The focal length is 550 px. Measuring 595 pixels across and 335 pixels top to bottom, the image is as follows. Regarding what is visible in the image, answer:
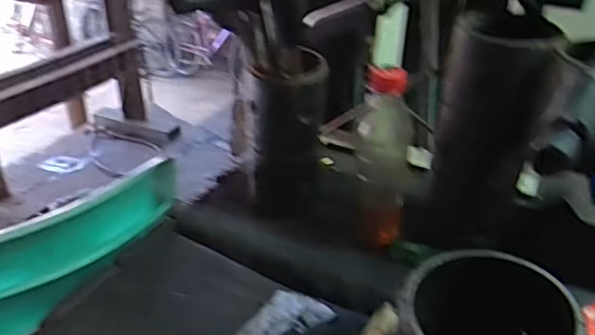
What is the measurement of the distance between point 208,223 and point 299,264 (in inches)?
4.88

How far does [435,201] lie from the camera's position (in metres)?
0.565

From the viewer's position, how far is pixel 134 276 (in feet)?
1.770

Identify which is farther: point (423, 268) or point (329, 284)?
point (329, 284)

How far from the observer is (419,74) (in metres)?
0.701

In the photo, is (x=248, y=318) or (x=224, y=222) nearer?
(x=248, y=318)

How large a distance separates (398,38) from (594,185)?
0.908 feet

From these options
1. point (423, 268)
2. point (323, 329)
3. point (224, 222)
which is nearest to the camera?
point (423, 268)

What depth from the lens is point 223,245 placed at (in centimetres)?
60.0

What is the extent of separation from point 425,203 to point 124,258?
0.323 m

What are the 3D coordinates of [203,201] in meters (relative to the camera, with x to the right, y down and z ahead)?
(-0.116, 0.043, 0.662)

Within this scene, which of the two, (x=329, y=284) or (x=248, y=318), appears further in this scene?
(x=329, y=284)

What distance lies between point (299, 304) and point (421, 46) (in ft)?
1.178

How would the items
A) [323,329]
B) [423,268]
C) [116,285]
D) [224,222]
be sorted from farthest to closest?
1. [224,222]
2. [116,285]
3. [323,329]
4. [423,268]

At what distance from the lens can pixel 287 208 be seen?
0.674 meters

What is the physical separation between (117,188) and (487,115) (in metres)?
0.378

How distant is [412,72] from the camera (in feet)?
2.305

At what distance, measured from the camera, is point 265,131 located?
0.591 m

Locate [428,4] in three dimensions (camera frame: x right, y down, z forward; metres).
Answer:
(0.150, -0.185, 0.657)

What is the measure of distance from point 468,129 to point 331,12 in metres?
0.228

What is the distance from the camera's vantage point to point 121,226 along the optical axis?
23.25 inches

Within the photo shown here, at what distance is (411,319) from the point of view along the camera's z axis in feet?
1.105

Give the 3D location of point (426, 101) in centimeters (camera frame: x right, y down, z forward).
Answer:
(16.2, -8.0, 70.4)
